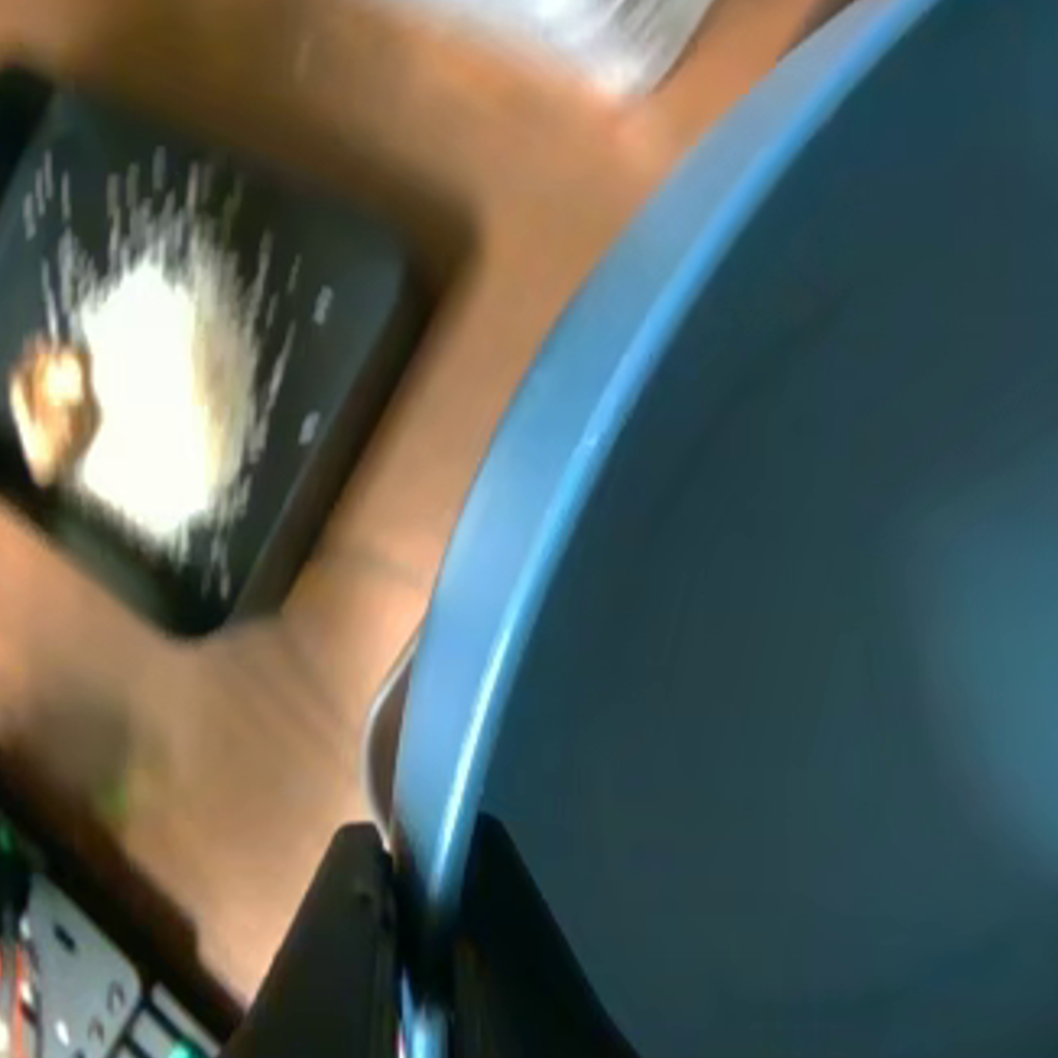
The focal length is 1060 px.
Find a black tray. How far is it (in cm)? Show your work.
Pixel: (53, 144)
Opposite edges: (41, 526), (225, 158)
Size in pixels = sqrt((225 - 41)**2 + (526 - 158)**2) = 411 px
Actual size ~ 19.1 cm
Depth = focal length * actual size / size in pixels = 1060 * 19.1 / 411 = 49.3 cm
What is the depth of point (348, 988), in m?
0.065
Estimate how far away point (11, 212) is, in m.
0.532
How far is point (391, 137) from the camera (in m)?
0.441
